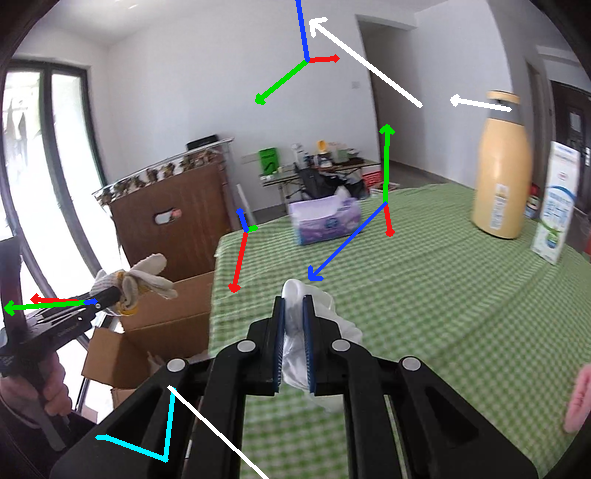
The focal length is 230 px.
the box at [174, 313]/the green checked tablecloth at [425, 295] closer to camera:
the green checked tablecloth
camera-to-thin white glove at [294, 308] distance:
11.3 cm
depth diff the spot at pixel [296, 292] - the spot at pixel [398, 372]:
5.8 cm
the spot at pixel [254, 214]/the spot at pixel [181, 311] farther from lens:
the spot at pixel [254, 214]
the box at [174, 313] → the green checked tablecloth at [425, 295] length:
47.9 cm
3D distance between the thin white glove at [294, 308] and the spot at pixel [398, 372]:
6.4 cm
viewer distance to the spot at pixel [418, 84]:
239.4 cm
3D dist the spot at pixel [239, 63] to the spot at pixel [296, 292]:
256.5 cm
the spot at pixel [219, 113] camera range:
197.1 cm
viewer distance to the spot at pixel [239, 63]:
175.5 cm
